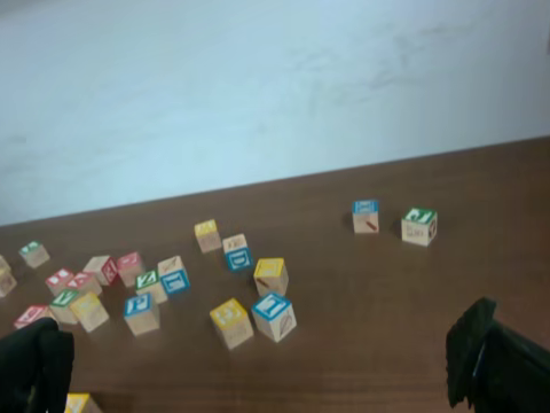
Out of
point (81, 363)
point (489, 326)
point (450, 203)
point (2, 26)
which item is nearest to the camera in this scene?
point (489, 326)

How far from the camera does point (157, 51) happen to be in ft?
1.88

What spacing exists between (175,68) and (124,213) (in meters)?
0.29

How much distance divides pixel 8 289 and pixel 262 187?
0.45 meters

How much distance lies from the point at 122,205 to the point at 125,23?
0.34m

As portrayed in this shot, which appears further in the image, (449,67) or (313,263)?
(449,67)

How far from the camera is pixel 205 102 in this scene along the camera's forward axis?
24.22 inches

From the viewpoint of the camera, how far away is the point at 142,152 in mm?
667

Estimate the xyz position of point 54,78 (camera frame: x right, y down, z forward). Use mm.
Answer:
(-377, -219, 601)

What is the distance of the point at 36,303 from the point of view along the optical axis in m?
0.50

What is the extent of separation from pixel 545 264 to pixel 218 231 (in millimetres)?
402

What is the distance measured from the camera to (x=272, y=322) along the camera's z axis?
0.36 meters

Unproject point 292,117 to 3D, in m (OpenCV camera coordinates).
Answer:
(0.028, -0.147, 0.623)

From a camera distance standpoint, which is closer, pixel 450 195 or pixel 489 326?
pixel 489 326

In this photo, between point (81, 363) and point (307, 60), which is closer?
point (81, 363)

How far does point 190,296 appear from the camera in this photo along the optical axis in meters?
0.46

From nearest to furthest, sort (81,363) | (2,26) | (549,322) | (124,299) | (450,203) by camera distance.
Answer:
(549,322) < (81,363) < (124,299) < (450,203) < (2,26)

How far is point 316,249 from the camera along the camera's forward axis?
0.49 m

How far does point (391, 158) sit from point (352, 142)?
2.91 inches

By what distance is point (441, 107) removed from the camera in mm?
603

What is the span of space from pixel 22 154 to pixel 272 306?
61.1cm

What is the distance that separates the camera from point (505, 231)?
44.9cm

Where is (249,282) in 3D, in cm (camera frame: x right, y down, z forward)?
(-3.3, 9.4, 45.7)
